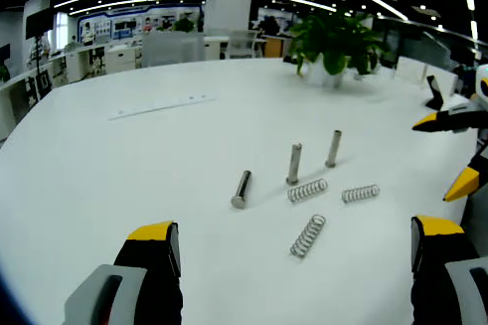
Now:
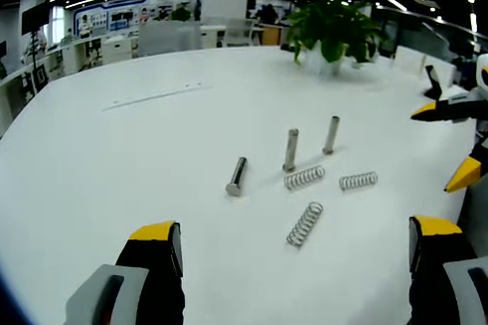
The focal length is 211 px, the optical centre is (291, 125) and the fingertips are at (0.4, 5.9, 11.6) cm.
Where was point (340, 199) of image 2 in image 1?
[342, 211]
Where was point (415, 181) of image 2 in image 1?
[416, 191]
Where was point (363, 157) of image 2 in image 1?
[365, 169]
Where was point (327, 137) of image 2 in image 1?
[329, 151]
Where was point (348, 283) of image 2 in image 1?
[350, 293]
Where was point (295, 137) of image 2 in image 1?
[299, 151]
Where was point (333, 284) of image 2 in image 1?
[336, 294]
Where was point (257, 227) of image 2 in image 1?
[261, 238]
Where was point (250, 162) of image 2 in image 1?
[254, 175]
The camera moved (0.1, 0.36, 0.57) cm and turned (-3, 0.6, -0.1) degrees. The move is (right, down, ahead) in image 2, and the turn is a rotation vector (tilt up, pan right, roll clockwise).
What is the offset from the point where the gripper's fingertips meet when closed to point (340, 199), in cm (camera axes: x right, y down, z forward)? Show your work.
In image 1: (342, 211)
Lens distortion: small
With the camera's turn undone = (342, 211) rotated by (3, -0.6, 0.1) degrees = (339, 198)
Disparity in x = 339 - 340 = -1 px, too small to triangulate
Depth by eye ~ 23.8 cm
Right of the camera ~ 5.8 cm
Down from the camera ~ 8.9 cm
Offset = (right, down, depth) - fingertips = (5.8, 8.9, 23.8) - (0.4, 5.9, 11.6) = (5.4, 3.0, 12.2) cm
Is that point where the fingertips would close? no
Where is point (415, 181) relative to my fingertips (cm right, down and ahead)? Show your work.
In image 1: (416, 191)
Lens distortion: too large to triangulate
Depth by eye ~ 27.6 cm
Right of the camera ~ 19.1 cm
Down from the camera ~ 8.6 cm
Offset = (right, down, depth) - fingertips = (19.1, 8.6, 27.6) - (0.4, 5.9, 11.6) = (18.7, 2.7, 16.0) cm
Is that point where the fingertips would close? no
